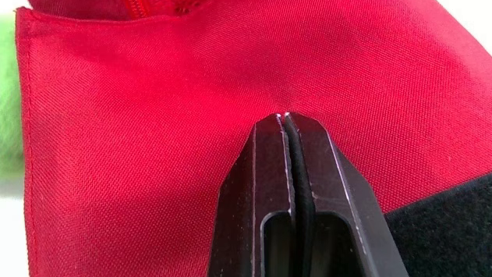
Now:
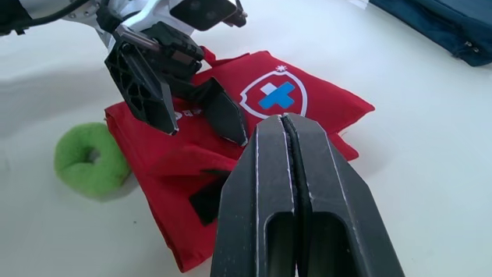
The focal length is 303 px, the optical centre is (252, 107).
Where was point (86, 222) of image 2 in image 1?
out of view
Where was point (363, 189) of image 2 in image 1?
on the gripper
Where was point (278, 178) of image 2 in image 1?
on the gripper
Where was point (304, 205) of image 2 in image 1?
on the gripper
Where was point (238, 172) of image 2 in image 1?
on the gripper
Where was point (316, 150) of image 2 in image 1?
on the gripper
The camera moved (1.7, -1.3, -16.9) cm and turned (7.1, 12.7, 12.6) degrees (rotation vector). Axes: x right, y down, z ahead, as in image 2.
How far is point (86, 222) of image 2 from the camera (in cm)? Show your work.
In image 1: out of view, so can't triangulate
Depth ~ 22.5 cm
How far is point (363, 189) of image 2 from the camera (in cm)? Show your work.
In image 1: it moves with the camera, so can't triangulate
Depth ~ 6.4 cm
